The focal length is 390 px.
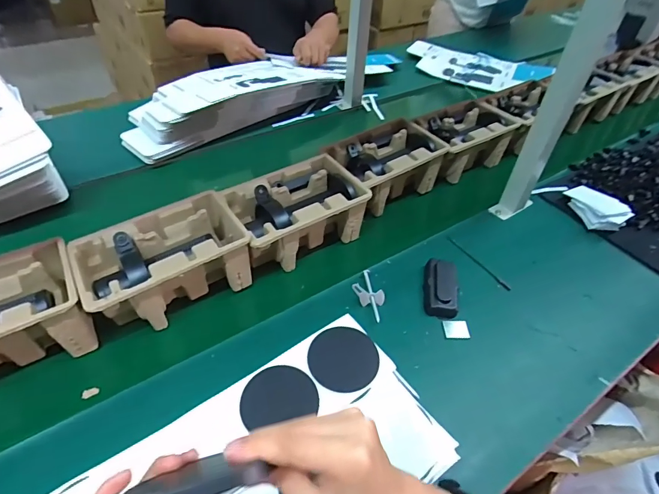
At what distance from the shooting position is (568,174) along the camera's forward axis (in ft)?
2.996

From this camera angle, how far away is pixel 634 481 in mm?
869

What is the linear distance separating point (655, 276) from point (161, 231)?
2.801ft

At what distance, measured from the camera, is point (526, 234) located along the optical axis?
76.8cm

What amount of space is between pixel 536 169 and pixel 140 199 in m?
0.844

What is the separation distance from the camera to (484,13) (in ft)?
5.554

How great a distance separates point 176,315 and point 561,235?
2.368 ft

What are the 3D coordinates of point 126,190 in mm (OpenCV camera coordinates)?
(-457, -126, 883)

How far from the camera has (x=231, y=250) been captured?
1.842 feet

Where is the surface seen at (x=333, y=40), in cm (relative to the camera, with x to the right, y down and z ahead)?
(1.3, -74.5, 141.6)

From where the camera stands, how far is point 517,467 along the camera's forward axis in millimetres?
467

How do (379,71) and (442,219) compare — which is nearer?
(442,219)

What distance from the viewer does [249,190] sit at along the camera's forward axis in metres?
0.657

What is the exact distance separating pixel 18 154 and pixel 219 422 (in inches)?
25.67

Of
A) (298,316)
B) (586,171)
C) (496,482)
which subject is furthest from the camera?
(586,171)

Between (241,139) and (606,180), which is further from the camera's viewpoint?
(241,139)

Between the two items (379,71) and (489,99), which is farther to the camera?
(379,71)

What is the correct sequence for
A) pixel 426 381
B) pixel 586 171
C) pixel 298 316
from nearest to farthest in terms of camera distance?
1. pixel 426 381
2. pixel 298 316
3. pixel 586 171

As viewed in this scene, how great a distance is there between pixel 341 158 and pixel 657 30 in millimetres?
1384

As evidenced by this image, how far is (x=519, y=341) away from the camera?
22.73 inches

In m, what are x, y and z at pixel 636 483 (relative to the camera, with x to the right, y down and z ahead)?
(0.678, 0.522, 0.866)

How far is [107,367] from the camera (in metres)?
0.573

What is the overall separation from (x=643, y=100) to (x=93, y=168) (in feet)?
5.207
